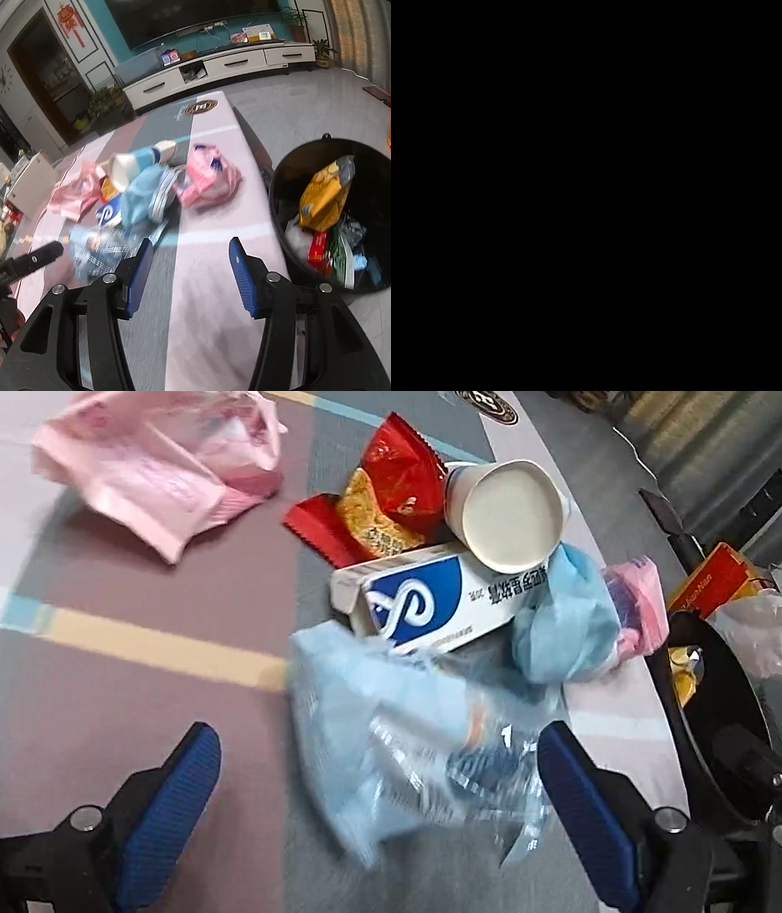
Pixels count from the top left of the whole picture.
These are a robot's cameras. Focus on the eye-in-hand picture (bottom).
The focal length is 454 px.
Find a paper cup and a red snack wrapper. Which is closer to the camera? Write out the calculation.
Paper cup: at (510, 514), depth ≈ 20.2 cm
Red snack wrapper: at (389, 495), depth ≈ 23.7 cm
Comparison: 20.2 < 23.7
Closer to the camera: paper cup
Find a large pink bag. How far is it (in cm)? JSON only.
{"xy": [161, 465], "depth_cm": 16.7}
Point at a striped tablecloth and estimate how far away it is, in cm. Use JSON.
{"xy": [28, 694], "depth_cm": 12.6}
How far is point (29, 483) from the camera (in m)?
0.168
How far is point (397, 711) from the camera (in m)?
0.137
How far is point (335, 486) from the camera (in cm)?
25.2
